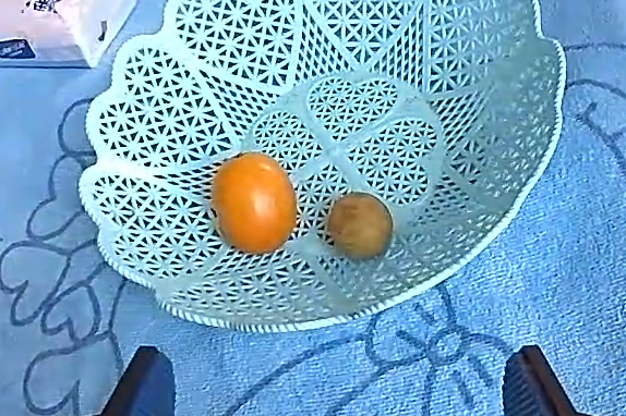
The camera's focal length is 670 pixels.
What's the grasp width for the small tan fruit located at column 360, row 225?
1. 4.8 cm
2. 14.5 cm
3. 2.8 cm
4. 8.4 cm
3.
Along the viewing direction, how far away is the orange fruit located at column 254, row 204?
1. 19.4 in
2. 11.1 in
2.
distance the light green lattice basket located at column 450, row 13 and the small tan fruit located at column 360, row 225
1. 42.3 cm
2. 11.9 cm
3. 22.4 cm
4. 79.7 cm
2.
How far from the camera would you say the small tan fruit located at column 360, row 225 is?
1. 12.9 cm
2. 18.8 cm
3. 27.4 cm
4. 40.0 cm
3.
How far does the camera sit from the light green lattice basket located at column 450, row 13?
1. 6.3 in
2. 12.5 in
2.
